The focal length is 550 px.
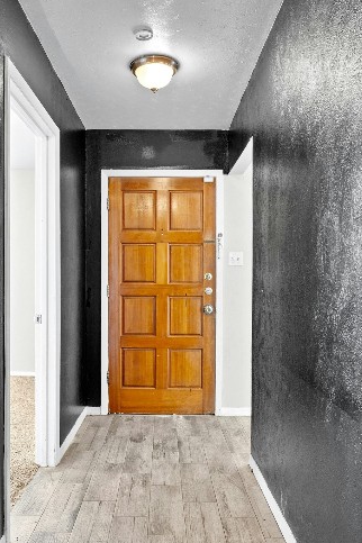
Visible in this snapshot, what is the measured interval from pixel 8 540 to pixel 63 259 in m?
1.90

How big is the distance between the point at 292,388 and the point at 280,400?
0.88 ft

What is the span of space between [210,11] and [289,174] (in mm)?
907

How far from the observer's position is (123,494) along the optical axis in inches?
113

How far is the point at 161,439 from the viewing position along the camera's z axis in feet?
12.9

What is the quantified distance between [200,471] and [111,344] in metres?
1.65

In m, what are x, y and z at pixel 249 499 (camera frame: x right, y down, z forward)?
(0.35, 1.17, 2.84)

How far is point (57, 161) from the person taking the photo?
3.45 m

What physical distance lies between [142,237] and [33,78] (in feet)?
6.63

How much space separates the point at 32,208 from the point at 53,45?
12.2 feet

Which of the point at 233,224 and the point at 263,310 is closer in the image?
the point at 263,310

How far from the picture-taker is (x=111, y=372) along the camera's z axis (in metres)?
4.64

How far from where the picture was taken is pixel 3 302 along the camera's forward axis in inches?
89.7

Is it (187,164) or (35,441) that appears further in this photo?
(187,164)

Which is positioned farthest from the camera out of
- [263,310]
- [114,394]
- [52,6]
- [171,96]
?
[114,394]

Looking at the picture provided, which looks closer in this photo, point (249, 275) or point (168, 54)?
point (168, 54)

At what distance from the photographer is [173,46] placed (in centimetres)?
301

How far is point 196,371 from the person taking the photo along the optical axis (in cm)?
468

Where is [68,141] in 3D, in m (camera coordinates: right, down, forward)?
(-0.79, -0.91, 3.84)

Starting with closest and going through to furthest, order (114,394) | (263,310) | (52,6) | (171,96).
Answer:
(52,6) → (263,310) → (171,96) → (114,394)

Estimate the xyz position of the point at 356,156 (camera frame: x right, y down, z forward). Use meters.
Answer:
(0.47, -0.31, 1.52)

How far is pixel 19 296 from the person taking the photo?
6439 mm

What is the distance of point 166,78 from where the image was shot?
319 cm
